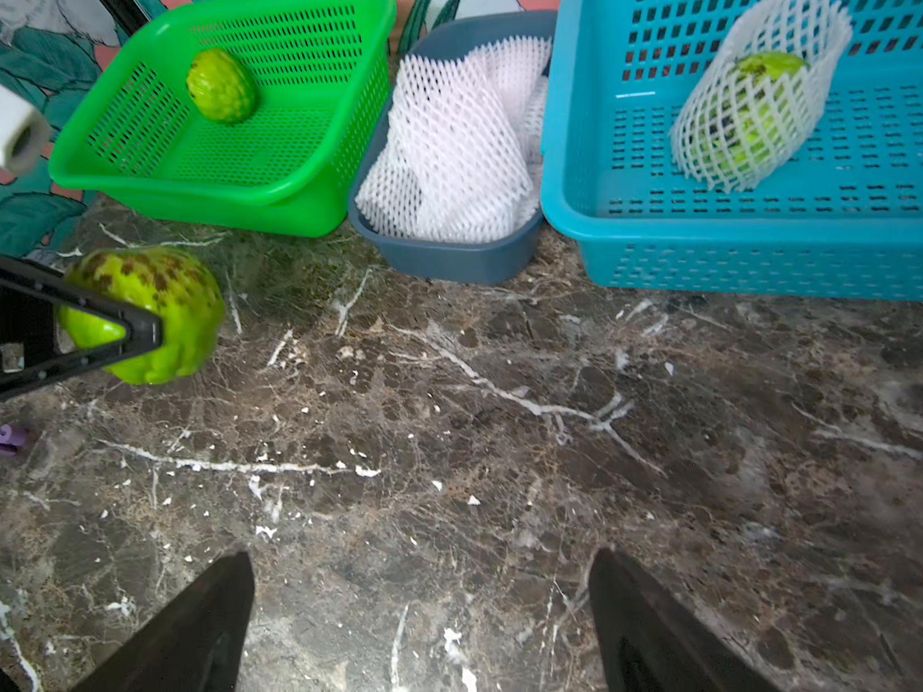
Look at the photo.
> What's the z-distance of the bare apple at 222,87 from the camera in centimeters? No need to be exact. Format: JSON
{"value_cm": 47}
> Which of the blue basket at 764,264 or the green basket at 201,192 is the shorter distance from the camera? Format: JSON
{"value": "blue basket"}
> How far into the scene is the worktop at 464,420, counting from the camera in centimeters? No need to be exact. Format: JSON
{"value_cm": 30}
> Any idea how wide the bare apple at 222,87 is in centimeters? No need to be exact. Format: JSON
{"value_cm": 8}
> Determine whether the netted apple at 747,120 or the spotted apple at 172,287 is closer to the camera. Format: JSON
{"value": "spotted apple"}
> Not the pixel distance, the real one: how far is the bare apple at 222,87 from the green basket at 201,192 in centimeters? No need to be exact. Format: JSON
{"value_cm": 23}
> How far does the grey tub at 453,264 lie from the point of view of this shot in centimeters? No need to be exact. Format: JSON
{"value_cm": 31}
